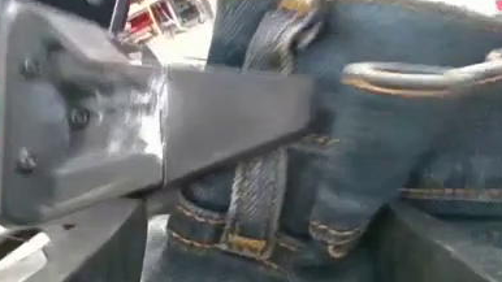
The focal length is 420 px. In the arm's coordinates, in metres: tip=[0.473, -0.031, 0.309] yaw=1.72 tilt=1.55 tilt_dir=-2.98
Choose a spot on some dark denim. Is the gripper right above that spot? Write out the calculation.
Dark denim: at (467, 134)
Spot straight below the gripper: (275, 242)
Offset right in the picture: about 0.052 m
Offset up in the picture: about -0.004 m
Picture right, in the arm's axes = (cos(yaw), sin(yaw)) = (cos(1.72), sin(1.72)) = (-0.149, 0.989)
Picture up, in the arm's axes = (-sin(yaw), cos(yaw)) = (-0.989, -0.149)
Move = offset right * picture right + offset up * picture up = 0.052 * (-0.149, 0.989) + (-0.004) * (-0.989, -0.149) = (-0.004, 0.052) m
Target = tip + move = (0.473, -0.031) + (-0.004, 0.052) = (0.469, 0.021) m
Length of the move = sqrt((-0.004)^2 + 0.052^2) = 0.052 m
Lined up (within 0.02 m)? 0.052 >= 0.02, so no
